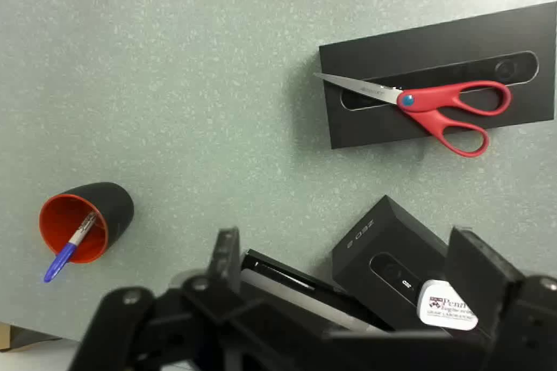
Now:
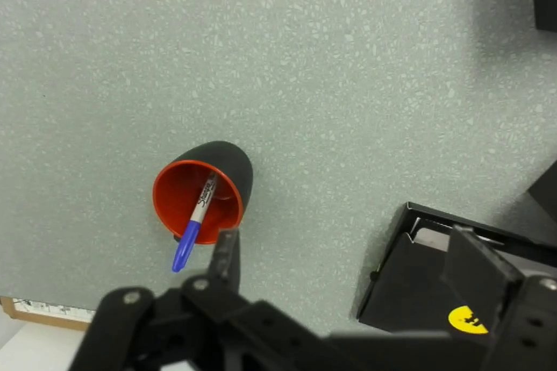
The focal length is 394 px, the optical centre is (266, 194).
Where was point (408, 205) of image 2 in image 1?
[248, 251]
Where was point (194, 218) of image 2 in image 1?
[72, 240]
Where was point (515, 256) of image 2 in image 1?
[315, 298]
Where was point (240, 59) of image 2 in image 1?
[131, 123]
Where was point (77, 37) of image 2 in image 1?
[5, 86]
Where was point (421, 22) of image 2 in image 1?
[258, 119]
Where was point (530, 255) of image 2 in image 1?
[330, 301]
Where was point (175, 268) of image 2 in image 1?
[45, 280]
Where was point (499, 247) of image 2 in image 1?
[309, 293]
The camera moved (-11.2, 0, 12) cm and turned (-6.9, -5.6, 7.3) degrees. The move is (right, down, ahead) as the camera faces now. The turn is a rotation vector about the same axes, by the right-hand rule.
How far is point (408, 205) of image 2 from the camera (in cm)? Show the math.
Same point in image 1: (248, 251)
Lens distortion: small
With the camera's turn undone = (248, 251) rotated by (6.9, 5.6, -7.3) degrees = (291, 203)
Shift in x = 291 - 408 = -117 px
Pixels from centre = 291 - 266 = 25 px
Depth = (focal length · move right - pixels from centre · move ahead) / shift = (394 · (-11.2) - 25 · 12) / (-117) = (-4412.8 - 300) / (-117) = -4712.8 / (-117) = 40.3 cm
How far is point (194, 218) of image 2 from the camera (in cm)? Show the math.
Same point in image 1: (72, 240)
Lens distortion: small
With the camera's turn undone = (72, 240) rotated by (6.9, 5.6, -7.3) degrees = (123, 212)
Shift in x = 123 - 194 = -71 px
Pixels from centre = 123 - 266 = -143 px
Depth = (focal length · move right - pixels from centre · move ahead) / shift = (394 · (-11.2) - (-143) · 12) / (-71) = (-4412.8 - (-1716)) / (-71) = -2696.8 / (-71) = 38.0 cm
